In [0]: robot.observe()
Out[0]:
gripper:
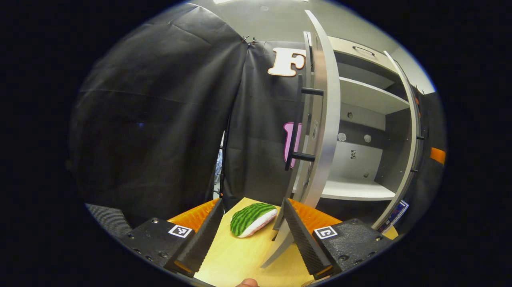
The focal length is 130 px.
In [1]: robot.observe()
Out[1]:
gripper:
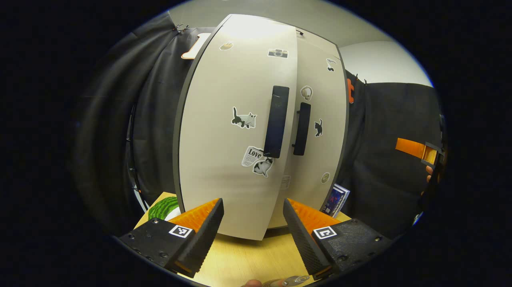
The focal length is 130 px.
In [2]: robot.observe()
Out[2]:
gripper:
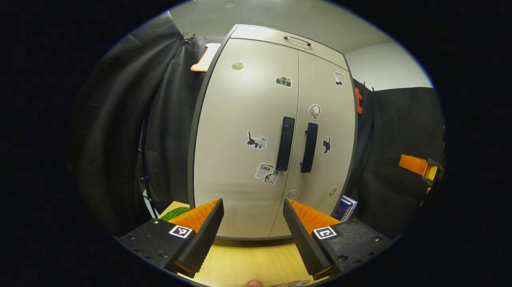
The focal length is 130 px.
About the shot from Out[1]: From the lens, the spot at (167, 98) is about 520 millimetres away.
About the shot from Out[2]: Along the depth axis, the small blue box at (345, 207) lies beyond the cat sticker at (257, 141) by 71 millimetres.
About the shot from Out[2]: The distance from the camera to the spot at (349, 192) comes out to 676 millimetres.
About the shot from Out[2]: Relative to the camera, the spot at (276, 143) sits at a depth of 311 millimetres.
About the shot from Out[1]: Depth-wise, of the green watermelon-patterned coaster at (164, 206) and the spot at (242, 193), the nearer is the spot at (242, 193).
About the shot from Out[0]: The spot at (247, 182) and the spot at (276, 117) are 497 millimetres apart.
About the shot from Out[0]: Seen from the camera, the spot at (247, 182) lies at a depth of 790 millimetres.
